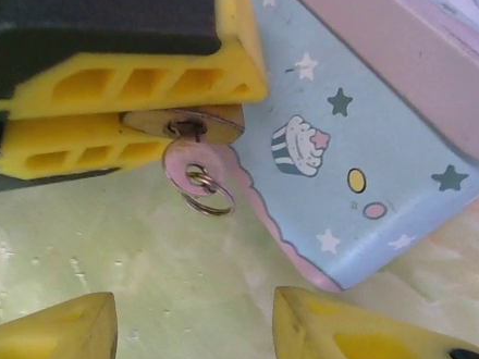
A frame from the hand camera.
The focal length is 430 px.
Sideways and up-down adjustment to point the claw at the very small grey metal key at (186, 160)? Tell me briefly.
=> 0.2 centimetres left and 2.6 centimetres up, roughly.
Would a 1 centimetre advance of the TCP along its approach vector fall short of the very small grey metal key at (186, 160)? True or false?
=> true
